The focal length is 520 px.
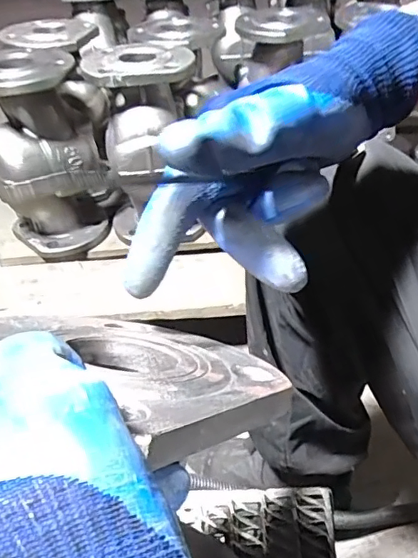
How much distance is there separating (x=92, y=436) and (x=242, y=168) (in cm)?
16.6

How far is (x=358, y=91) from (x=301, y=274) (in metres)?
0.098

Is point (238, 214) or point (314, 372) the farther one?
point (314, 372)

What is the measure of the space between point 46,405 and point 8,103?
702mm

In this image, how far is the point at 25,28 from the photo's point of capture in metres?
0.869

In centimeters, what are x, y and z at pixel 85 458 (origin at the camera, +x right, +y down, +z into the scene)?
(-2.9, 4.3, 12.3)

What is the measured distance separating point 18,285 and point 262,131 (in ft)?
2.153

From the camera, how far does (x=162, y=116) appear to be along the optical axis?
77.8 centimetres

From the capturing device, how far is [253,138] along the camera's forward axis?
0.816 ft

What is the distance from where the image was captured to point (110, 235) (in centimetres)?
91.9

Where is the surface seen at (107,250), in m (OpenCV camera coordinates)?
(-0.171, -0.046, 0.909)

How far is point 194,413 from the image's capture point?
188 mm

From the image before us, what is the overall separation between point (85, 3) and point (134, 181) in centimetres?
59.2

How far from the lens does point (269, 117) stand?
0.821 ft

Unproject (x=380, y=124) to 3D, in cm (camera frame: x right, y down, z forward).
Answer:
(9.9, -8.9, 30.5)

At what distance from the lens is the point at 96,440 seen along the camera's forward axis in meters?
0.129

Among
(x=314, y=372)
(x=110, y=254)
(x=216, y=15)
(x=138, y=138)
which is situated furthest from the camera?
(x=216, y=15)

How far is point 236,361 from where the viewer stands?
267 millimetres

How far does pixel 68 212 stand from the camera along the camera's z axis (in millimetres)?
878

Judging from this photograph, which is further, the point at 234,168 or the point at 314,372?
the point at 314,372

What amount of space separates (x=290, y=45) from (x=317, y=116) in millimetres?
735

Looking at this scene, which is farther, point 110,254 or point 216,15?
point 216,15

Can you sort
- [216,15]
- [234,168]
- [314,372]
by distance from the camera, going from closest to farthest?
[234,168] → [314,372] → [216,15]
